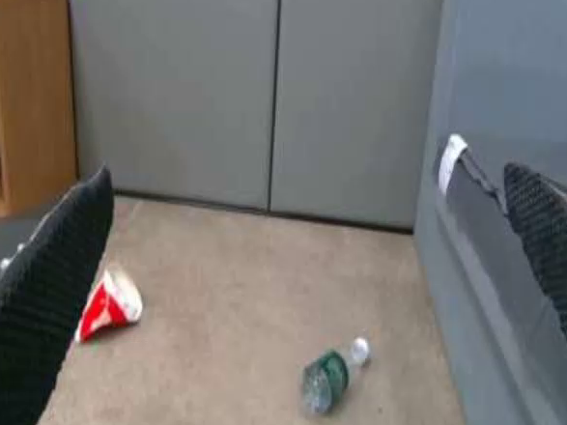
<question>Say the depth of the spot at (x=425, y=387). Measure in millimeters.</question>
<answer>That's 843mm.</answer>
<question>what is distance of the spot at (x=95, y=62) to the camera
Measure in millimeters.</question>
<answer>About 1233mm.</answer>
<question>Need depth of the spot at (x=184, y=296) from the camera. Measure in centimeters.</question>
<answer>Approximately 98.3cm.</answer>
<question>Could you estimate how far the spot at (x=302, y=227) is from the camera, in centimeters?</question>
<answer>Close to 126.4cm.</answer>
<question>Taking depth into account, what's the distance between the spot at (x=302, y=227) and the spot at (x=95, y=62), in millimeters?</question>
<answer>Roughly 651mm in a straight line.</answer>
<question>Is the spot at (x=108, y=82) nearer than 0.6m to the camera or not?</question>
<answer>Nope</answer>
